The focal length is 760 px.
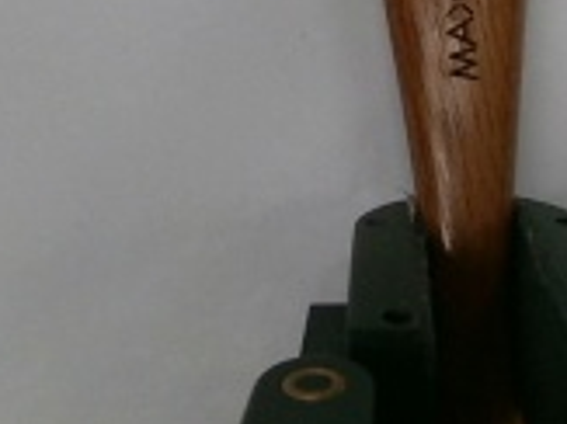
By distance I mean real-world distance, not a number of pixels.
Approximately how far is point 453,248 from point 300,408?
3.1 cm

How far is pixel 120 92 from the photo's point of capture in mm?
115

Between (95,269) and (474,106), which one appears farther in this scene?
(95,269)

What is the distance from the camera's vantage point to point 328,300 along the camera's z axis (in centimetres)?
11.0

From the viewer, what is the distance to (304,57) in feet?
0.363

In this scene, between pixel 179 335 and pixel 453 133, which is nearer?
pixel 453 133

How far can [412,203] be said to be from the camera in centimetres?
9.2

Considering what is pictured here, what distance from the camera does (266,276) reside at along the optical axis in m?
0.112

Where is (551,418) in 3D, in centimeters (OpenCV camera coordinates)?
(2.9, 2.2, 7.7)

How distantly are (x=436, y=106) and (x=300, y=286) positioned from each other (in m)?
0.037

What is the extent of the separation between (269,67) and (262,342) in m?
0.040

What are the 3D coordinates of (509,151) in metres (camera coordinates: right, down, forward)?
(0.027, -0.007, 0.089)

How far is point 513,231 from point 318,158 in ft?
0.107

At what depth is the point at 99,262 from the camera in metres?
0.115

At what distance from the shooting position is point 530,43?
4.13 inches

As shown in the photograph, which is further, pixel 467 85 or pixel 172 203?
pixel 172 203

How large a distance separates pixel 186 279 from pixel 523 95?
0.180 feet

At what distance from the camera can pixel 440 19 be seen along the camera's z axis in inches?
3.38

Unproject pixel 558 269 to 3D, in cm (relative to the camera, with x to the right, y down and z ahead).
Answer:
(3.0, 0.6, 7.8)

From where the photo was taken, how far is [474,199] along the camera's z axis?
0.088m

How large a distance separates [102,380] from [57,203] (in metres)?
0.027
